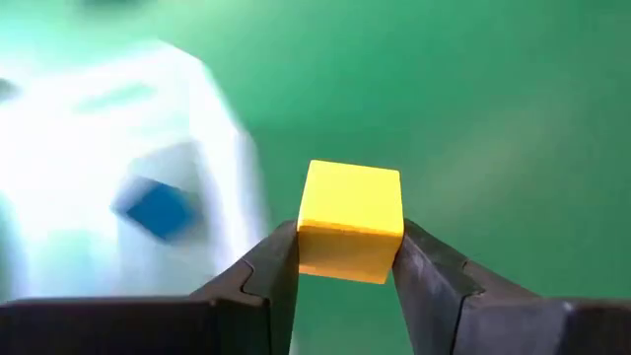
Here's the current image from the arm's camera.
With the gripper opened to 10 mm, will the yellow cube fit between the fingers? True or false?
false
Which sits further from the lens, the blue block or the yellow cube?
blue block
